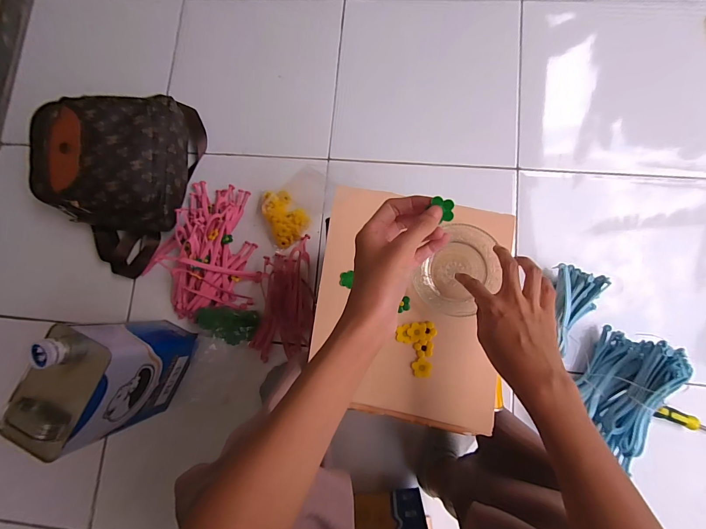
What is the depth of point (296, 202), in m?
0.70
